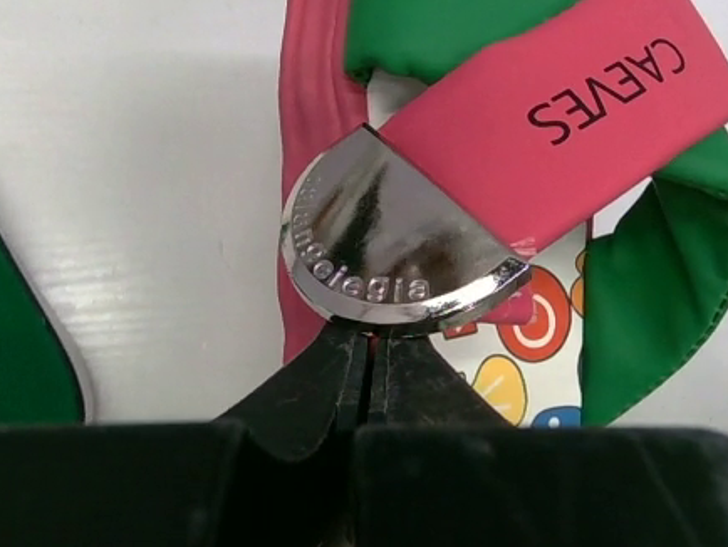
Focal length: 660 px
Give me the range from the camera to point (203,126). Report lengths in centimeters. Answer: 29.6
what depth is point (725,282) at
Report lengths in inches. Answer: 6.1
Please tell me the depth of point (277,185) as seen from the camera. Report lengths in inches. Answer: 11.9
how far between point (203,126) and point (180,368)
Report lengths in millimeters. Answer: 106
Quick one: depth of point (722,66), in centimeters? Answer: 14.1
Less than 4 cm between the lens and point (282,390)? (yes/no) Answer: No
